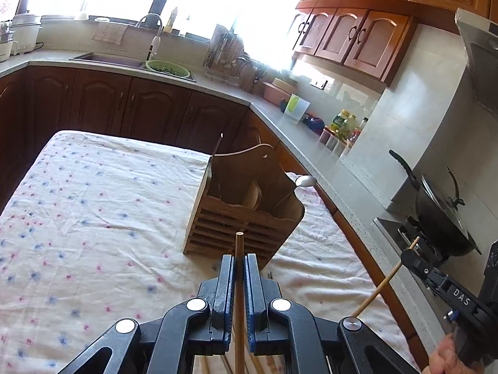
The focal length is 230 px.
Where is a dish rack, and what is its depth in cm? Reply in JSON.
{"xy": [269, 203], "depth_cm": 36.3}
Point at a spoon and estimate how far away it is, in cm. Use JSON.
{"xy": [302, 181], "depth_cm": 34.6}
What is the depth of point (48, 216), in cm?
27.3
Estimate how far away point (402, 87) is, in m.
0.719
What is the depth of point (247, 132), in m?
1.290
